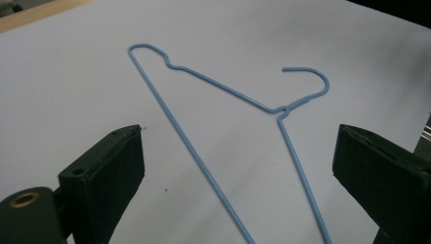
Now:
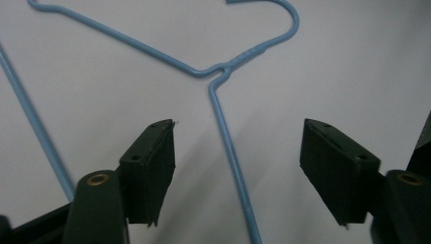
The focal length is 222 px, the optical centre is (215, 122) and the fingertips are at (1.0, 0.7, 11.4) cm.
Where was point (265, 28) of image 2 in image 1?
[308, 87]
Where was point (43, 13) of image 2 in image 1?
[174, 70]
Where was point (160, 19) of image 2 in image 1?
[244, 77]
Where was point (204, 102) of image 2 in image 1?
[275, 127]
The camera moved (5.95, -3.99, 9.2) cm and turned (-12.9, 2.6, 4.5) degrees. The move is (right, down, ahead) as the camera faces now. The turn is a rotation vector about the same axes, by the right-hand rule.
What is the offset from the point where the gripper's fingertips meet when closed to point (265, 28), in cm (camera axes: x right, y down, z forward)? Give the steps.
Same point in image 1: (308, 87)
Lens distortion: small
Without the rotation = (308, 87) rotated by (12.9, -2.6, -4.5) degrees = (297, 27)
Disparity in x = 297 − 265 = 32 px
Pixels from centre = 297 − 215 = 82 px
Depth = (focal length × move right − pixels from centre × move ahead) / disparity = (222 × 5.95 − 82 × 9.2) / 32 = (1320.9 − 754.4) / 32 = 566.5 / 32 = 17.7 cm
Right of the camera = (x − centre x) × depth / focal length = (265 − 215) × 17.7 / 222 = 4.0 cm
Down from the camera = (y − centre y) × depth / focal length = (28 − 122) × 17.7 / 222 = -7.5 cm
Offset = (right, down, depth) − fingertips = (4.0, -7.5, 17.7) − (1.0, 0.7, 11.4) = (3.0, -8.2, 6.3) cm
Would the fingertips close on that exact spot? no
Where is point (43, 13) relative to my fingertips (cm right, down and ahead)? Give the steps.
Same point in image 1: (174, 70)
Lens distortion: small
Without the rotation = (174, 70) rotated by (12.9, -2.6, -4.5) degrees = (153, 17)
Disparity in x = 153 − 43 = 110 px
Pixels from centre = 153 − 215 = -62 px
Depth = (focal length × move right − pixels from centre × move ahead) / disparity = (222 × 5.95 − (-62) × 9.2) / 110 = (1320.9 − (-570.4)) / 110 = 1891.3 / 110 = 17.2 cm
Right of the camera ≈ -13.5 cm
Down from the camera ≈ -8.5 cm
Offset = (right, down, depth) − fingertips = (-13.5, -8.5, 17.2) − (1.0, 0.7, 11.4) = (-14.5, -9.2, 5.8) cm
Would the fingertips close on that exact spot? no
